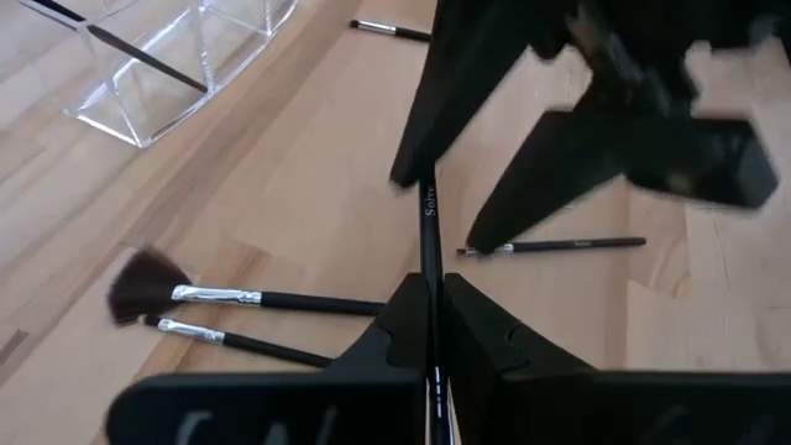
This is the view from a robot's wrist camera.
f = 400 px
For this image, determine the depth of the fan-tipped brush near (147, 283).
Roughly 192mm.
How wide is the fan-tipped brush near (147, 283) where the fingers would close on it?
Roughly 30mm.
